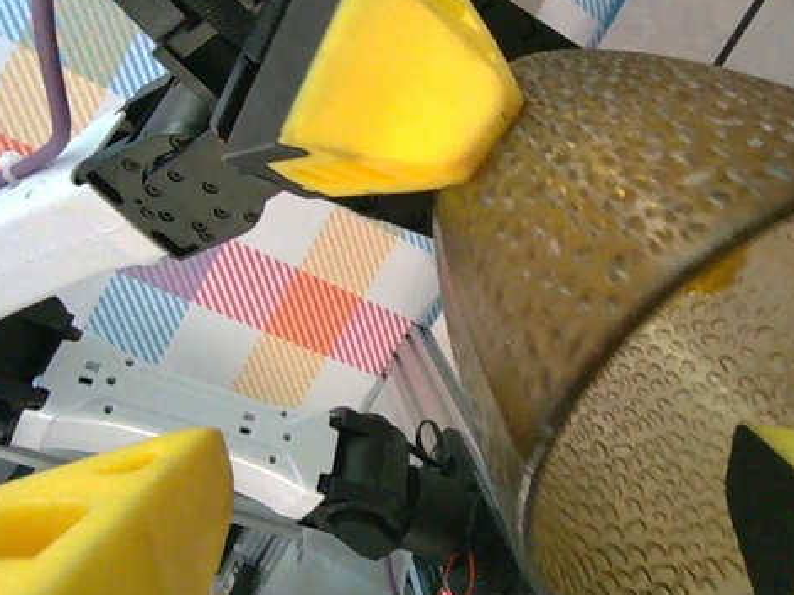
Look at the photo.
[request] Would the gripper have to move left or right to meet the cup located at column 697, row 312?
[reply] Right
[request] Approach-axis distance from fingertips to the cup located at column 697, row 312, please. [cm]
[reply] 3.3 centimeters
